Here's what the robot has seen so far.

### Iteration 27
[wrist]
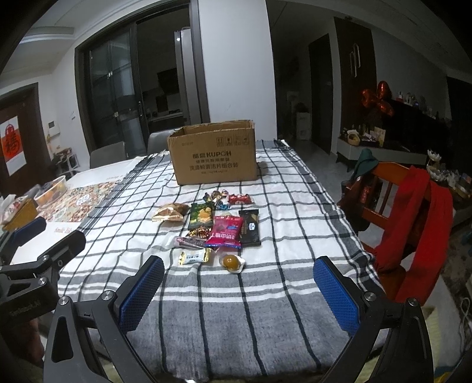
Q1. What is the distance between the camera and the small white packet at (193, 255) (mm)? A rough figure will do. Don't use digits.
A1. Two hundred eighty-one millimetres.

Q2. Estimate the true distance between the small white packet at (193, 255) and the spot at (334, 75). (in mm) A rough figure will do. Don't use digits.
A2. Two thousand nine hundred ninety-four millimetres.


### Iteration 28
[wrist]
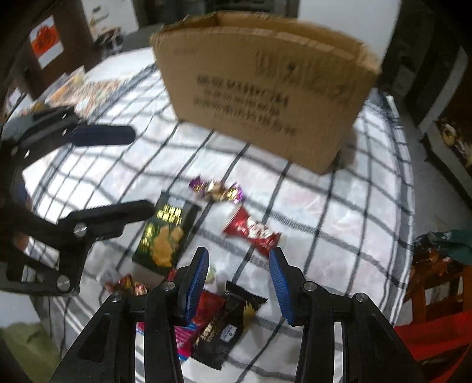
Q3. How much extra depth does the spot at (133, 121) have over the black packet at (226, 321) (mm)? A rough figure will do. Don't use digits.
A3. One hundred thirty-one millimetres.

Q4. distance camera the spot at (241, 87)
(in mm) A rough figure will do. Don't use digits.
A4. One hundred fifty-two millimetres.

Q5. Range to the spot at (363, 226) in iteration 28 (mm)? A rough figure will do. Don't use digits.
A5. One hundred eighty-one millimetres.

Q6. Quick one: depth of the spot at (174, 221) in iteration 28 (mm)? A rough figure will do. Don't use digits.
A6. One hundred seventy-nine millimetres.

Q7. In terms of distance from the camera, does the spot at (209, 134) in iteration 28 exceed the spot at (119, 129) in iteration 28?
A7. Yes.

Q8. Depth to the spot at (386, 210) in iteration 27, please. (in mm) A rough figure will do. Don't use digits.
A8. One thousand three hundred eighty-eight millimetres.

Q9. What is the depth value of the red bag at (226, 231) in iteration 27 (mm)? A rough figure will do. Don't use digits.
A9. Three hundred eight millimetres.

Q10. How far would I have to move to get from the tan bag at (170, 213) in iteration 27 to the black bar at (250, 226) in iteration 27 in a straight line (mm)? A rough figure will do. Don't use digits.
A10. One hundred sixty-eight millimetres.

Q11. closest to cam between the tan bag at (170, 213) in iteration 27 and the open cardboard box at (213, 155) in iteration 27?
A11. The tan bag.

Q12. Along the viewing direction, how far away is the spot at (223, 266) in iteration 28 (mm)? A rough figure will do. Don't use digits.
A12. One hundred seventy-two millimetres.

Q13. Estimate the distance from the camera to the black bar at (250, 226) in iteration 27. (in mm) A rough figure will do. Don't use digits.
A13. Three hundred thirty-four millimetres.

